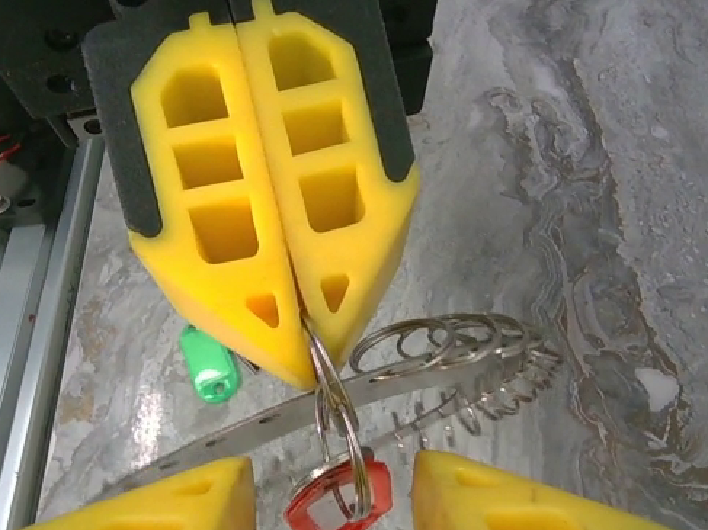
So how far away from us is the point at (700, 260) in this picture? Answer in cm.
31.2 cm from the camera.

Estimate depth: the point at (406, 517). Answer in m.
Roughly 0.243 m from the viewpoint.

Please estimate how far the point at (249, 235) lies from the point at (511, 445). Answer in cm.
Roughly 20.0 cm in a straight line.

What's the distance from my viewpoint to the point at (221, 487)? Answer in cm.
7.8 cm from the camera.

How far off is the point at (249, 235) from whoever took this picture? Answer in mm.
The point at (249, 235) sits about 103 mm away.

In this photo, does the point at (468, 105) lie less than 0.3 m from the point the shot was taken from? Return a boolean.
False

